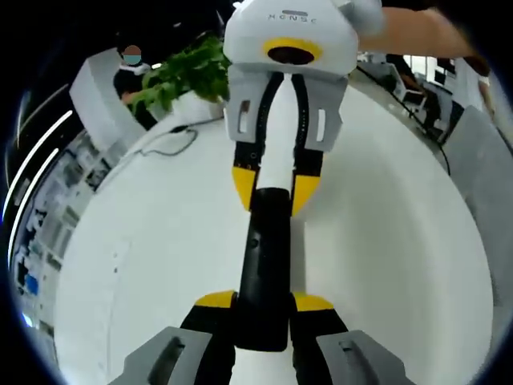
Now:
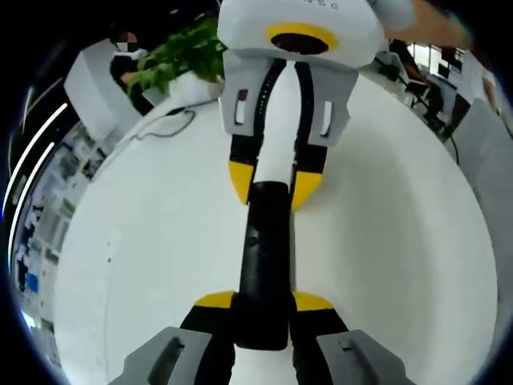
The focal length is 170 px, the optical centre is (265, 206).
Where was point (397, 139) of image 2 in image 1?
[391, 149]
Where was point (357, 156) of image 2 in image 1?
[353, 167]
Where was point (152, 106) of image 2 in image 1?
[156, 121]
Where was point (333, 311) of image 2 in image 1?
on the gripper
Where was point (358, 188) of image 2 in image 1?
[356, 197]
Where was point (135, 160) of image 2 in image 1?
[140, 175]
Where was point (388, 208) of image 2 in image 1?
[385, 214]
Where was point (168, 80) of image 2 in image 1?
[171, 99]
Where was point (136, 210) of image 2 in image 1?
[142, 223]
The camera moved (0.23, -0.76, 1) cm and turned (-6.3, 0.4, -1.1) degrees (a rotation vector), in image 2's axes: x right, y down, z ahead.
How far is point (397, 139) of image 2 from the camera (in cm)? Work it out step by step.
Same point in image 1: (391, 149)
Lens distortion: too large to triangulate
Depth ~ 19.8 cm
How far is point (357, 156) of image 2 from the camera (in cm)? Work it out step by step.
Same point in image 1: (353, 167)
Lens distortion: too large to triangulate
Depth ~ 19.4 cm
